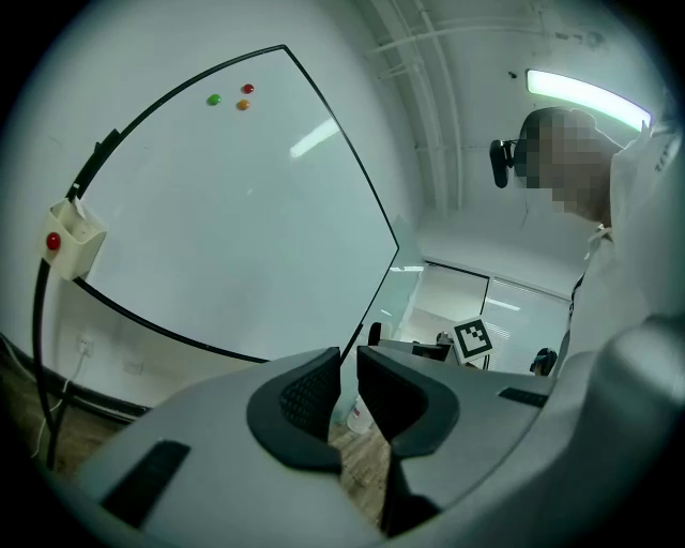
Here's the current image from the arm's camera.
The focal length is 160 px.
**Question:** what depth is the board near (234,203) at
Give it in inches. Just the number.
**Answer:** 13.9

**Question:** In the actual world, point (382,317) is how far from the board near (234,203), in inches? Just the number.
**Answer:** 58.2

**Question:** Verify: point (378,309) has smaller depth from the camera than point (484,335).
**Answer:** No

**Question:** Need the closer of point (382,317) and point (463,223) to the camera.
**Answer:** point (382,317)

**Question:** How much farther into the scene does point (441,273) lie than point (314,288), in inches? Just the number.
**Answer:** 55.5

**Question:** Determine whether point (229,309) is positioned at a distance of less than 32 inches from the camera.
**Answer:** Yes

